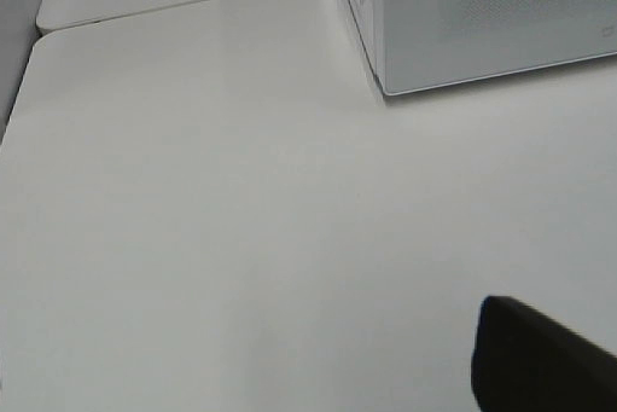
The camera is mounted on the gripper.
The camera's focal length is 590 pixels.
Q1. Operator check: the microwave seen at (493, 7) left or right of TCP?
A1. right

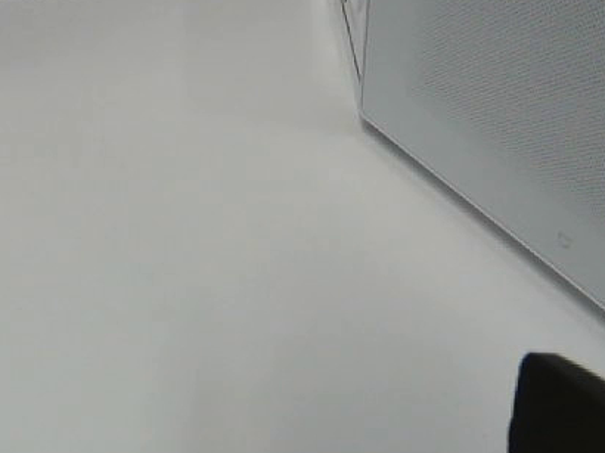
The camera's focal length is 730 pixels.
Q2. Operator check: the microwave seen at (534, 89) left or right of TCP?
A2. right

